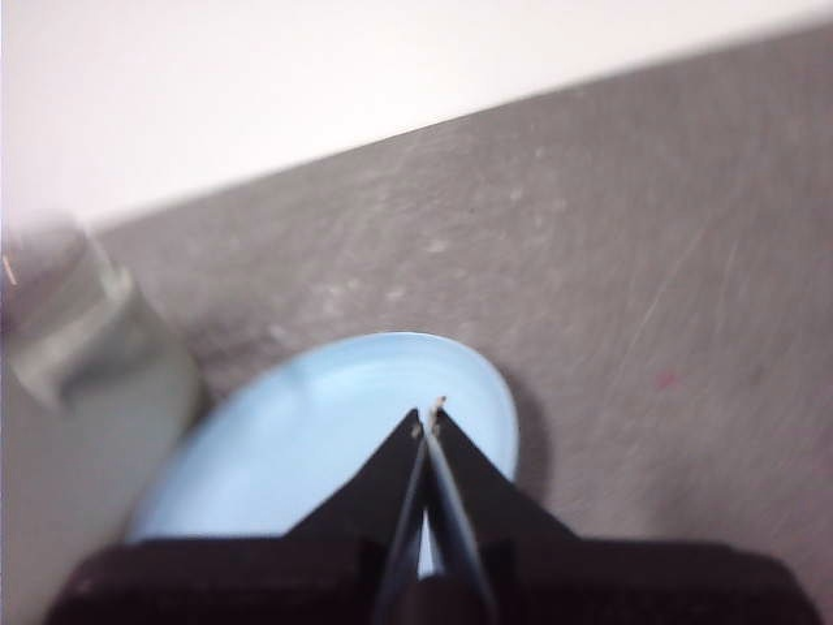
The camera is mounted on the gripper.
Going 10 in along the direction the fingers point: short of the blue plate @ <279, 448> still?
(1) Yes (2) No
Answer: (2) No
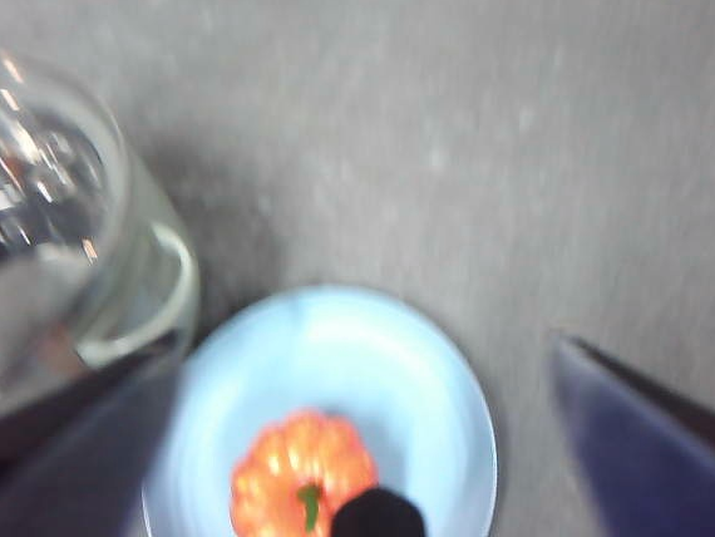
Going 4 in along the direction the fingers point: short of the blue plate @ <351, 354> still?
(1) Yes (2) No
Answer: (1) Yes
